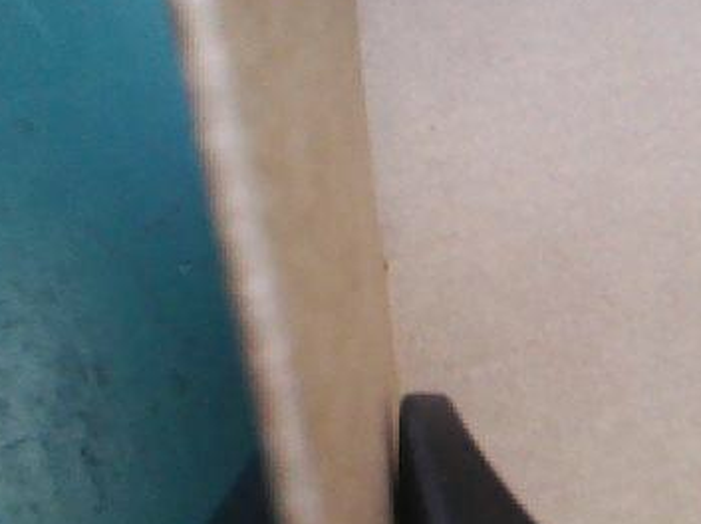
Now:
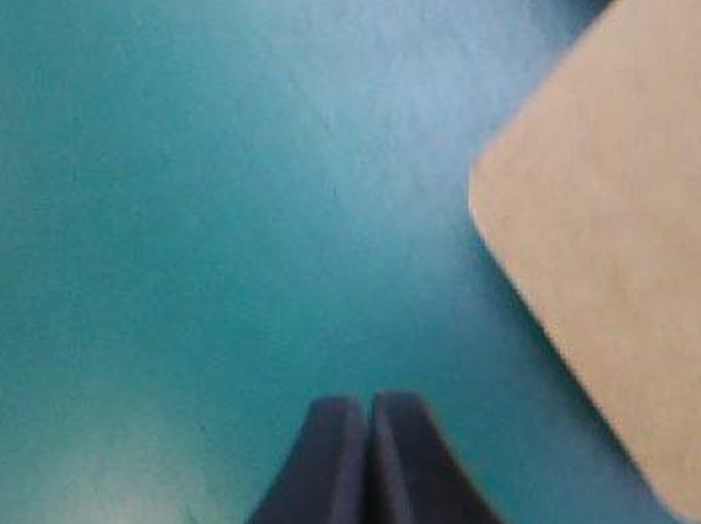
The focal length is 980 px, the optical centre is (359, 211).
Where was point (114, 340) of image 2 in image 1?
out of view
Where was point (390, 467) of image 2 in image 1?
on the gripper
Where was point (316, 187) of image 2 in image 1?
out of view
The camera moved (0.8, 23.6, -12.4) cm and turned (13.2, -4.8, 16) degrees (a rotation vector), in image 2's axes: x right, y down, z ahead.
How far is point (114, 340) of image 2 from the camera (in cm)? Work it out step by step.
Match in image 1: out of view, so can't triangulate
Depth ≈ 31.8 cm
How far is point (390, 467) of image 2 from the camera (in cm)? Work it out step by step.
Match in image 1: it moves with the camera, so can't triangulate
Depth ≈ 9.7 cm
